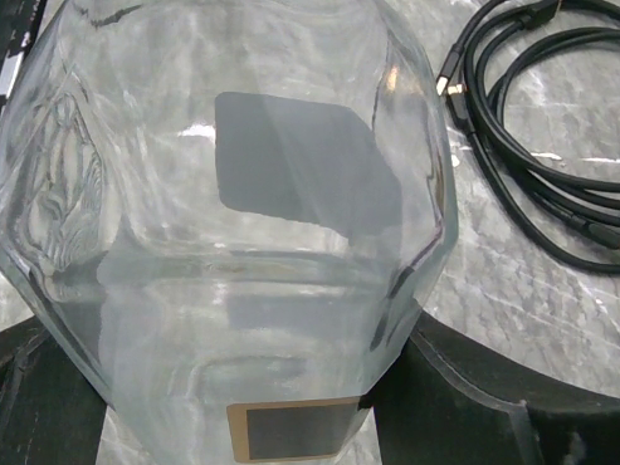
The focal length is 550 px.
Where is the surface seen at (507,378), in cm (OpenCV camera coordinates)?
(2.9, 2.1, 8.3)

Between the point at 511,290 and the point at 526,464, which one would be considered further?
the point at 511,290

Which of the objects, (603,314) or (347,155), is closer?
(347,155)

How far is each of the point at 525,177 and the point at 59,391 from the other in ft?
0.902

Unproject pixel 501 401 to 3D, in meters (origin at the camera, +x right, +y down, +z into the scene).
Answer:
(0.023, 0.021, 0.070)

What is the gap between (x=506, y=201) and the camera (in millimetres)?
310

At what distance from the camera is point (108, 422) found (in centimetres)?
25.2

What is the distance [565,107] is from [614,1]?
9.5 cm

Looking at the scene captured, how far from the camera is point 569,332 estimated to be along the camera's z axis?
0.292m

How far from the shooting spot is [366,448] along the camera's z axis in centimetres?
26.2

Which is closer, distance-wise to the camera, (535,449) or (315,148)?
(535,449)

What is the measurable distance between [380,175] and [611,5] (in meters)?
0.360

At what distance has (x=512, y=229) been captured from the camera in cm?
30.8

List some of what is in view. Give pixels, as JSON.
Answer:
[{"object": "coiled cable", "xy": [600, 140]}]

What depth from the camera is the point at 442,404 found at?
0.084m

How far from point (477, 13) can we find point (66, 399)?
0.327 m

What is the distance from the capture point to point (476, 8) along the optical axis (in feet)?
1.173

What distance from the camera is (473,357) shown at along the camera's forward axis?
93 millimetres
